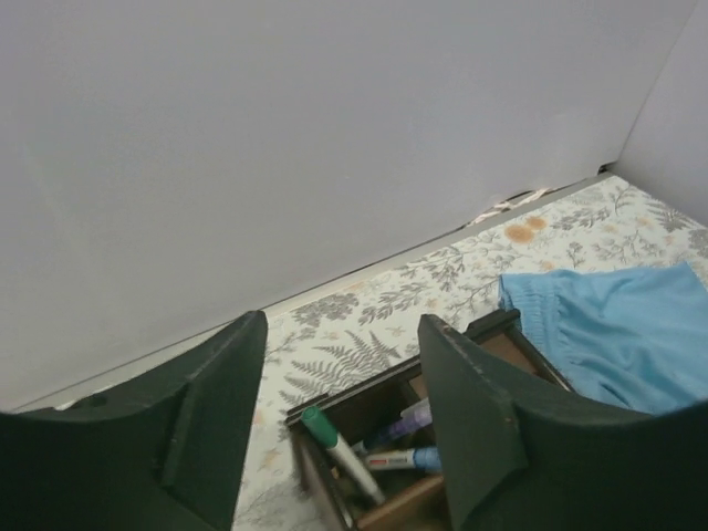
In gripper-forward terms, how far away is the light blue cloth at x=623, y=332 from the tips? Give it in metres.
0.155 m
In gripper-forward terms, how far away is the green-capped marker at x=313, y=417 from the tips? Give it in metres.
0.019 m
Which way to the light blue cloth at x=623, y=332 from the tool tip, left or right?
Right
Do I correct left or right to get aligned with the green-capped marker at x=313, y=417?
Left
